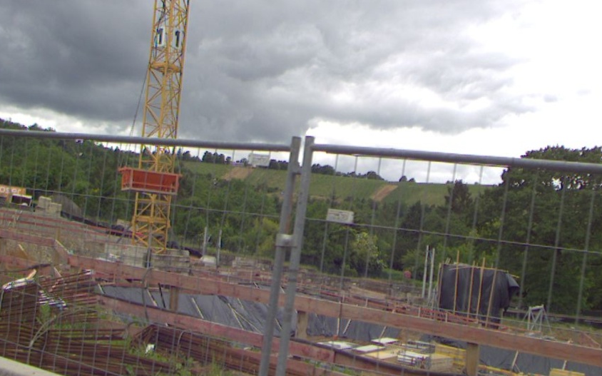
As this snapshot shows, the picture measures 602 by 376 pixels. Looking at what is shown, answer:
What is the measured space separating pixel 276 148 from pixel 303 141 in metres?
0.13

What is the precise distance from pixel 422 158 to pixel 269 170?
724mm

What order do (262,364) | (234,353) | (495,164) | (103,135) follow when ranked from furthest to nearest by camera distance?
(234,353)
(262,364)
(103,135)
(495,164)

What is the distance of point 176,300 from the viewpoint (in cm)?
887

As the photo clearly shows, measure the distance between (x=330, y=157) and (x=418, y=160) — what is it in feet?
1.30

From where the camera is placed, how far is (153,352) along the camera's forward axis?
733 centimetres

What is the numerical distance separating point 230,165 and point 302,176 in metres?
0.38

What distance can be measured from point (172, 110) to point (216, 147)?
149 feet

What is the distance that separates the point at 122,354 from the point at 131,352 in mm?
99

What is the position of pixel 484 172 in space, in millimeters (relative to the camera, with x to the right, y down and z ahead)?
(718, -58, 2794)

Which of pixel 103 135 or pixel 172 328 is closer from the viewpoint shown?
pixel 103 135

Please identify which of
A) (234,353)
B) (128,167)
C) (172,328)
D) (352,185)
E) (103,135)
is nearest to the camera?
(352,185)

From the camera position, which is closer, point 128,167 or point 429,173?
point 429,173

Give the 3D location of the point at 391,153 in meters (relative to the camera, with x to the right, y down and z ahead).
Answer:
(0.38, -0.14, 2.99)

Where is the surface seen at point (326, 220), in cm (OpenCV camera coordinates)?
(11, 13, 301)

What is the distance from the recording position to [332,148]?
10.2 ft

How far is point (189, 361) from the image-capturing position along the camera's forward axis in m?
7.48

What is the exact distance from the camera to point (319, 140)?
302cm

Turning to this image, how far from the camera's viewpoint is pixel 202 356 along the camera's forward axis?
7504mm

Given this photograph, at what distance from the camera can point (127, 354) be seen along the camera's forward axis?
7.35 metres

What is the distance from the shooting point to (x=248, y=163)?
3.24 metres

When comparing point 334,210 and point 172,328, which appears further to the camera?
point 172,328

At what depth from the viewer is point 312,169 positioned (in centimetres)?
313
